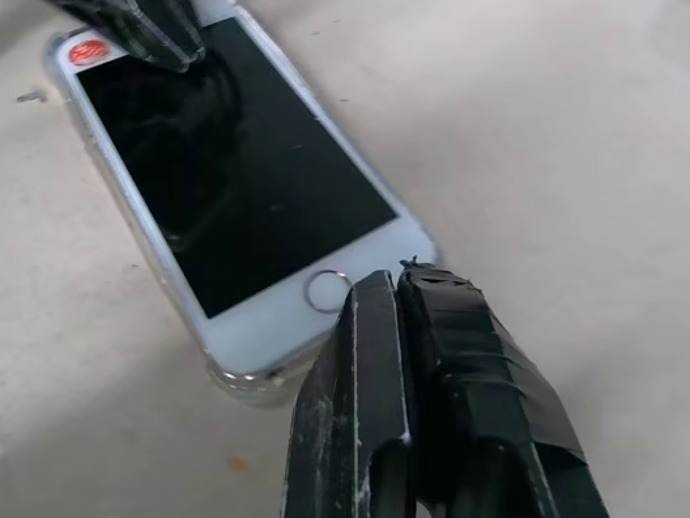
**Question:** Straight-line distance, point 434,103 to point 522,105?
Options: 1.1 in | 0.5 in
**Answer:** 1.1 in

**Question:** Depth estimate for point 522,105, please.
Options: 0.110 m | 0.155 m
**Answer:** 0.155 m

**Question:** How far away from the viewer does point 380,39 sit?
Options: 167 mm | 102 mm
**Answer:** 167 mm

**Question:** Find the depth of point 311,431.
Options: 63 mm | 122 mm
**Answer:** 63 mm

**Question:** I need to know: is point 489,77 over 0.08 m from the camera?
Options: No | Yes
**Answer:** Yes

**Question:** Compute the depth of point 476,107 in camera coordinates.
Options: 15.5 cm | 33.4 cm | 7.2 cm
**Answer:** 15.5 cm

